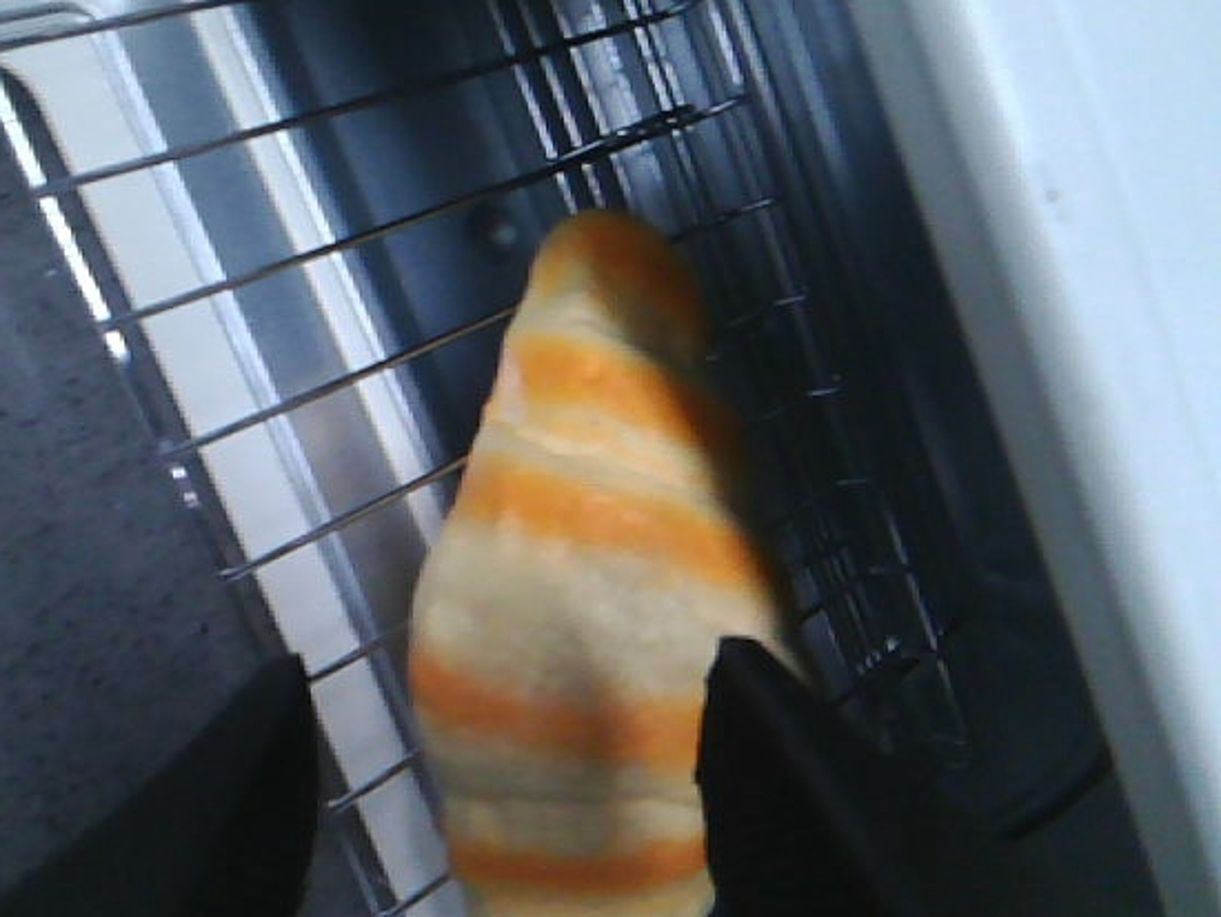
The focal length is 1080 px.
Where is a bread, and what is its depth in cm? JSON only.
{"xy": [591, 567], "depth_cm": 17.9}
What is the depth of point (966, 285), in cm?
13.2
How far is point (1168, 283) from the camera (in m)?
0.121
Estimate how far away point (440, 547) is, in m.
0.194
